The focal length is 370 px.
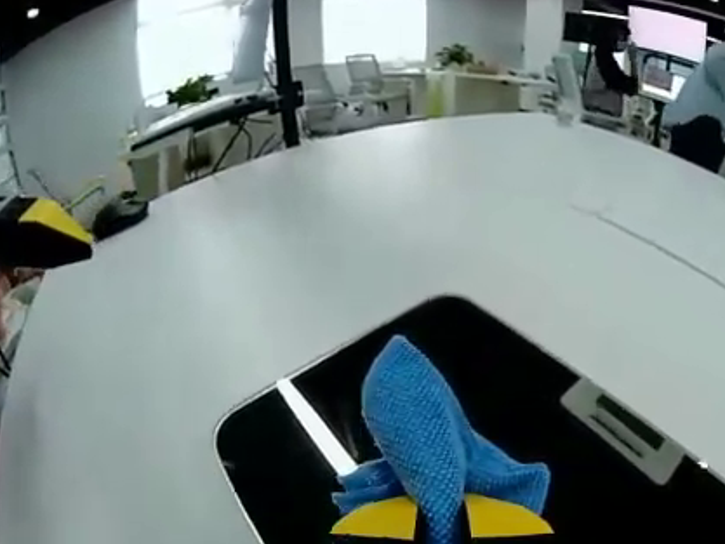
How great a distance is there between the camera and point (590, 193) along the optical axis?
363mm

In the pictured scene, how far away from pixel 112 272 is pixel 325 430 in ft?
1.076

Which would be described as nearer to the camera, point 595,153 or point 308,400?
point 308,400

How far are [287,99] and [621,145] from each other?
73.3 centimetres

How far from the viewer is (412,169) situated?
1.469ft

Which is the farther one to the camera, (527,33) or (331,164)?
(527,33)

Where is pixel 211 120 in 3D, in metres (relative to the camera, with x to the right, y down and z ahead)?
(-0.289, -0.290, 0.608)

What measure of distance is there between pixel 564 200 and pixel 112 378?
43.4cm

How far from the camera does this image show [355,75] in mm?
3638

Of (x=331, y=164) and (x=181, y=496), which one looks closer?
(x=181, y=496)

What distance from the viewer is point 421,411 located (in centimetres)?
10.9

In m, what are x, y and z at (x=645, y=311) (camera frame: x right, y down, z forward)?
(0.187, 0.020, 0.191)

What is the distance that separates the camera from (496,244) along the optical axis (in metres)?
0.274

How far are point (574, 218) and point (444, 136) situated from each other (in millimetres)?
352

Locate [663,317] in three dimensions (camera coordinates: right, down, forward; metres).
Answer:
(0.199, 0.022, 0.184)

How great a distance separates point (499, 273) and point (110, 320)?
1.025 feet

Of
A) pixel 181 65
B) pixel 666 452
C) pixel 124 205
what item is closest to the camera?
pixel 666 452

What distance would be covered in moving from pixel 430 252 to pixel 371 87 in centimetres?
397.1

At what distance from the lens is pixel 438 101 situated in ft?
11.868

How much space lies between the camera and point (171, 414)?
17.1 centimetres

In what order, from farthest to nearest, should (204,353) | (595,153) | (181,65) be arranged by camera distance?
(181,65)
(595,153)
(204,353)

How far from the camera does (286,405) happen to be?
0.162 m

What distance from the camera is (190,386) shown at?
0.610ft
